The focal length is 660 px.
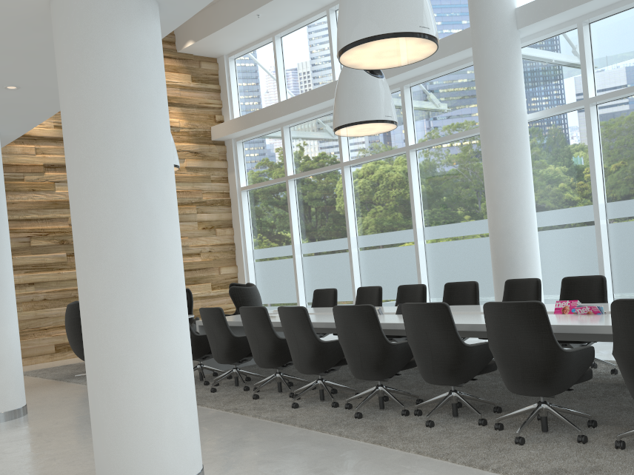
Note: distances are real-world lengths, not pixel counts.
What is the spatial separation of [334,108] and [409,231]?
338cm

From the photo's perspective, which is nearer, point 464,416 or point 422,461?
point 422,461

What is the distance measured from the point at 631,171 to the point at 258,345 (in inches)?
212

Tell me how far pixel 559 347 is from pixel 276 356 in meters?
3.16

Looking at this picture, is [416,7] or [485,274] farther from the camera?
[485,274]

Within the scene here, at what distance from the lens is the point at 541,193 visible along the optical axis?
9.57 m

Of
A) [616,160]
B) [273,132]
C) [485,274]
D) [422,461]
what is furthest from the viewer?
[273,132]

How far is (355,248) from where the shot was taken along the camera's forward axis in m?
12.4

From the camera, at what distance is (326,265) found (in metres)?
13.0

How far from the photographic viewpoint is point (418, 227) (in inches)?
440

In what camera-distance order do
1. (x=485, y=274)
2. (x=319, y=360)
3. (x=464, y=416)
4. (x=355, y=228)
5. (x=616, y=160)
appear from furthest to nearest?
(x=355, y=228) > (x=485, y=274) > (x=616, y=160) > (x=319, y=360) > (x=464, y=416)

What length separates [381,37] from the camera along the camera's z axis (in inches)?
210

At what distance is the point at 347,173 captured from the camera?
40.8 feet

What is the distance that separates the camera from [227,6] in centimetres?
1303

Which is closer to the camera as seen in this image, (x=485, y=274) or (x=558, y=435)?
(x=558, y=435)

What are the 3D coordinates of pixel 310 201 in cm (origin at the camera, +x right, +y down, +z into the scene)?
(-13, -72, 1330)

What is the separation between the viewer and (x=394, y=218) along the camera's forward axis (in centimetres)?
1173

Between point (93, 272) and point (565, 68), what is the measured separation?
7.60 metres

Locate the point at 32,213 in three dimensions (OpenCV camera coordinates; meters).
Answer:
(-5.24, -0.44, 12.14)

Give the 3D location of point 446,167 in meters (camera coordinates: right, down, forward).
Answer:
(2.13, -1.14, 10.84)

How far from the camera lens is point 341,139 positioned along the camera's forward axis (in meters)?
12.4

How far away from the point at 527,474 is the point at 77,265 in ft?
9.68

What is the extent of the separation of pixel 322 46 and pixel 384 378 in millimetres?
8882
